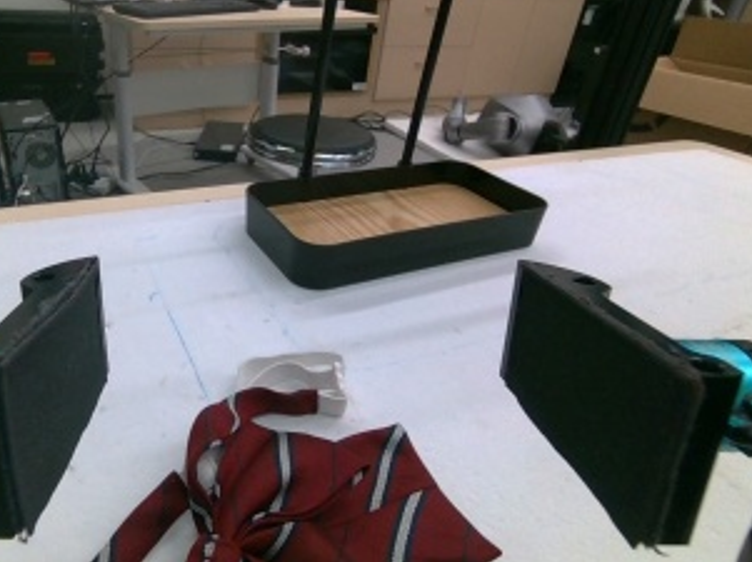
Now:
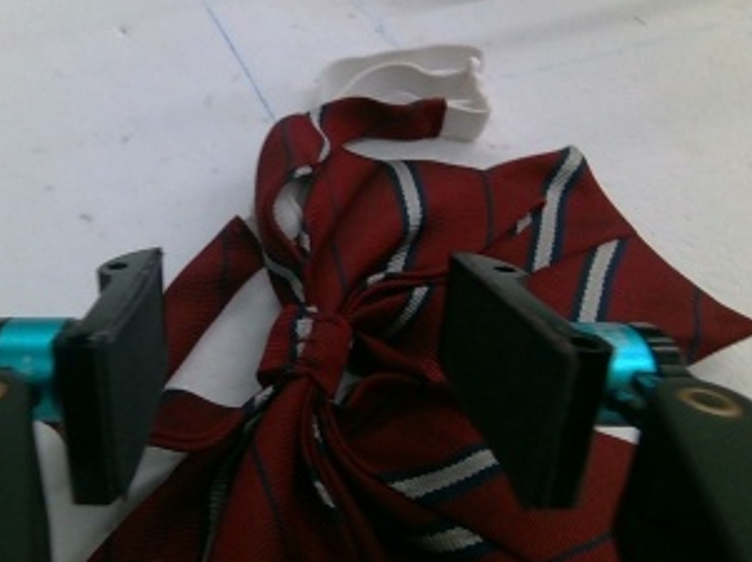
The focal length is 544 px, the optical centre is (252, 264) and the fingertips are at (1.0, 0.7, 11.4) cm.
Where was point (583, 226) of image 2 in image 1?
[403, 479]
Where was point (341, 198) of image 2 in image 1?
[245, 458]
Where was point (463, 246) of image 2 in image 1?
[317, 494]
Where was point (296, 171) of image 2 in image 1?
[211, 443]
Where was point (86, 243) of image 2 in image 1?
[68, 487]
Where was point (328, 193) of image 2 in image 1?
[236, 454]
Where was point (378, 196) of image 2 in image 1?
[266, 458]
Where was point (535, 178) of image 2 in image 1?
[373, 446]
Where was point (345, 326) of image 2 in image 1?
[236, 549]
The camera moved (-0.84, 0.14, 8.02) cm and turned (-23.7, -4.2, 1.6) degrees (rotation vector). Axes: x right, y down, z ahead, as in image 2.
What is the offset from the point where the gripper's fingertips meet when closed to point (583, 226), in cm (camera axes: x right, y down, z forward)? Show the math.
In image 1: (403, 479)
Lens distortion: small
Without the rotation = (403, 479) rotated by (23.7, 4.2, -1.6) degrees = (438, 241)
Shift in x = 438 - 583 = -145 px
Pixels from centre = 438 - 252 = 186 px
Depth = (focal length * move right - pixels from centre * move ahead) / shift = (544 * (-0.84) - 186 * 8.02) / (-145) = (-456.96 - 1491.72) / (-145) = -1948.68 / (-145) = 13.4 cm
Right of the camera = (x - centre x) * depth / focal length = (583 - 252) * 13.4 / 544 = 8.2 cm
Down from the camera = (y - centre y) * depth / focal length = (226 - 264) * 13.4 / 544 = -0.9 cm
From the fingertips = (right, down, depth) - fingertips = (8.2, -0.9, 13.4) - (1.0, 0.7, 11.4) = (7.2, -1.6, 2.0) cm
Between the fingers? no
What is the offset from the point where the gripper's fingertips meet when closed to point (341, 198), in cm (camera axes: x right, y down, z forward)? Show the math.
In image 1: (245, 458)
Lens distortion: small
Without the rotation = (245, 458) rotated by (23.7, 4.2, -1.6) degrees = (287, 225)
Shift in x = 287 - 341 = -54 px
Pixels from centre = 287 - 252 = 35 px
Depth = (focal length * move right - pixels from centre * move ahead) / shift = (544 * (-0.84) - 35 * 8.02) / (-54) = (-456.96 - 280.7) / (-54) = -737.66 / (-54) = 13.7 cm
Right of the camera = (x - centre x) * depth / focal length = (341 - 252) * 13.7 / 544 = 2.2 cm
Down from the camera = (y - centre y) * depth / focal length = (198 - 264) * 13.7 / 544 = -1.7 cm
From the fingertips = (right, down, depth) - fingertips = (2.2, -1.7, 13.7) - (1.0, 0.7, 11.4) = (1.2, -2.4, 2.3) cm
Between the fingers? no
